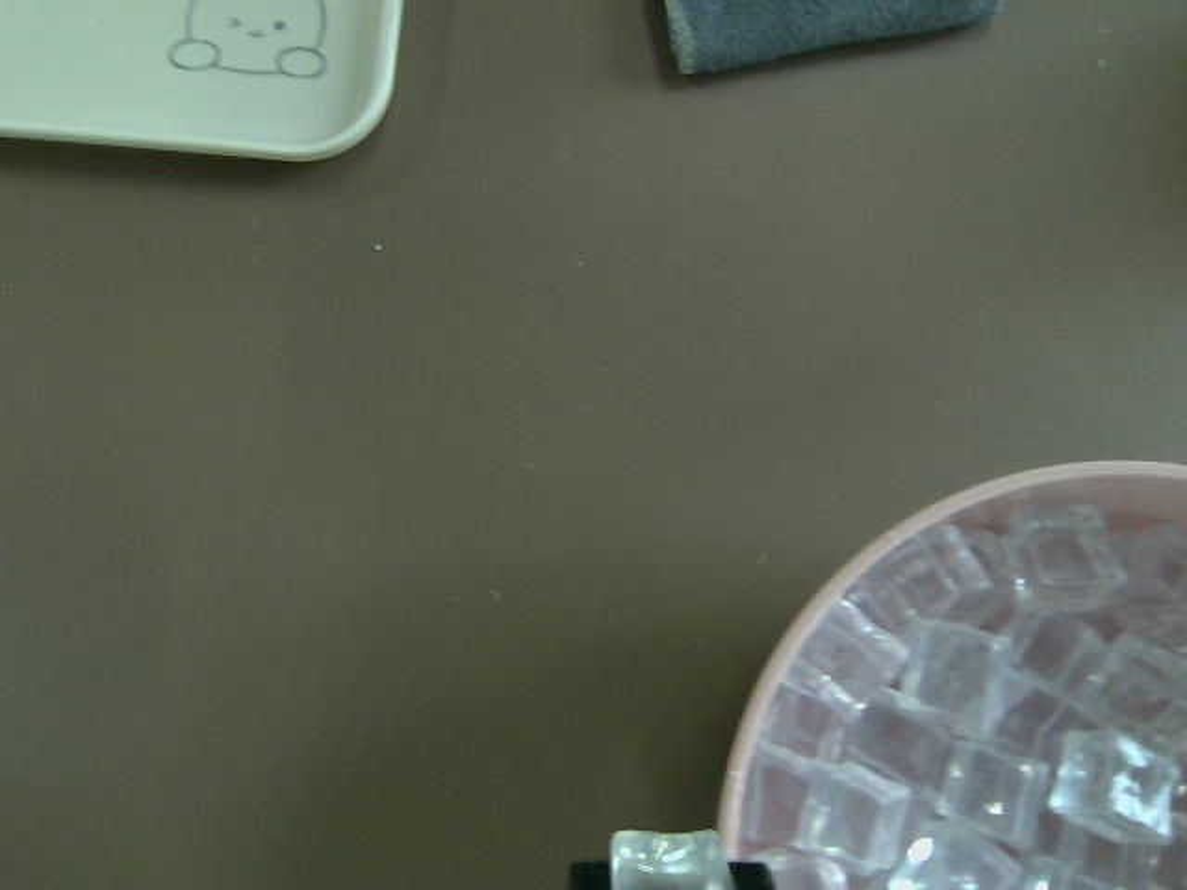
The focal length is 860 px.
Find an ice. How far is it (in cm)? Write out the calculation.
Pixel: (1115, 787)
Endpoints: (1105, 838), (1129, 738)
Apparent span = sqrt((1129 - 1105)^2 + (838 - 738)^2) = 103 px
Physical span ≈ 2.7 cm
Depth = focal length * physical span / apparent span = 860 * 2.7 / 103 = 22.5 cm
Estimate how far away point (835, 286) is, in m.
0.311
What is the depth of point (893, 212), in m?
0.314
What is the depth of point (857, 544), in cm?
30.1
